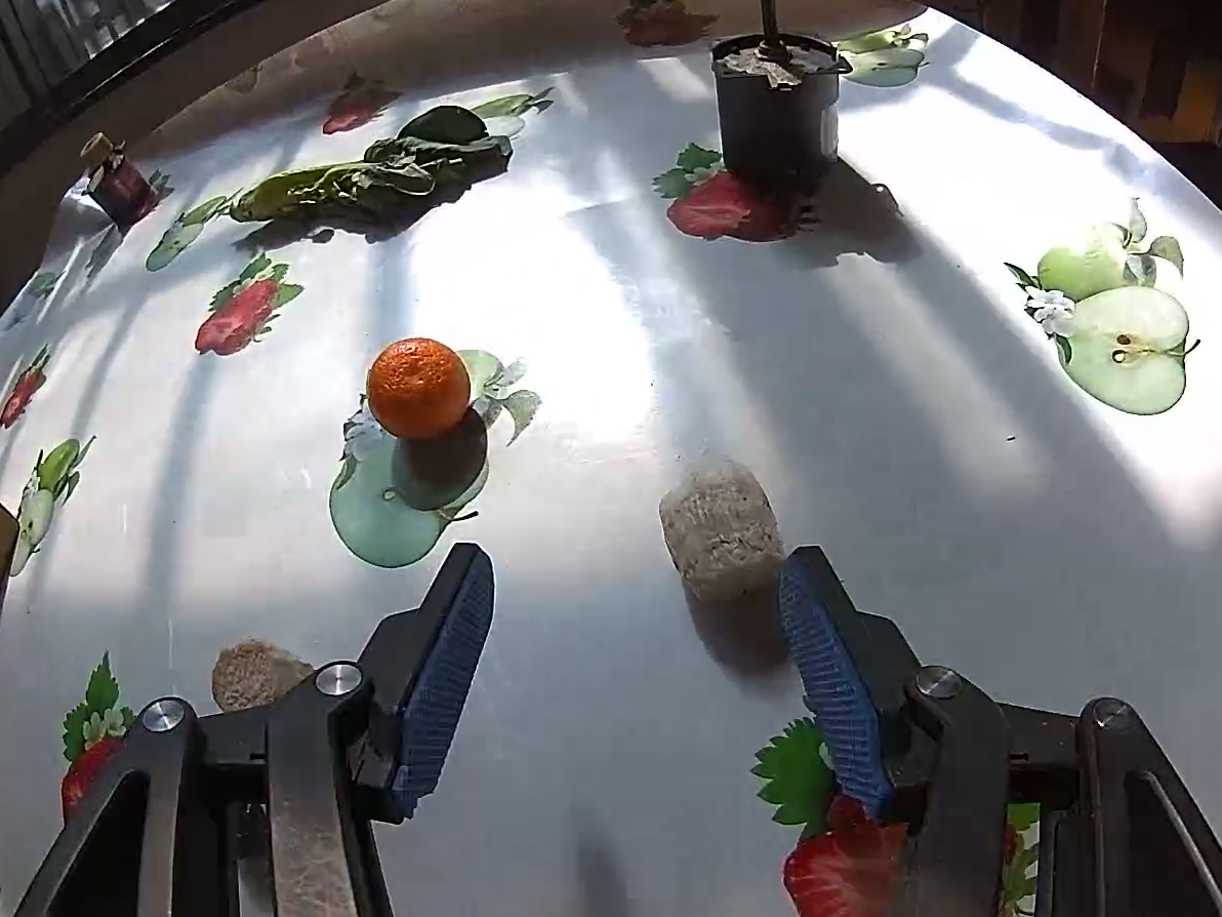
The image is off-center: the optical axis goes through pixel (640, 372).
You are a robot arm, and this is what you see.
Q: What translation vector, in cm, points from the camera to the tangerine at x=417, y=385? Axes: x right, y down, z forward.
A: -6.9, -0.2, 19.4
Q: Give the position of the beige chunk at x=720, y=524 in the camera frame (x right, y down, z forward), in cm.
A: 2.1, 3.1, 14.6
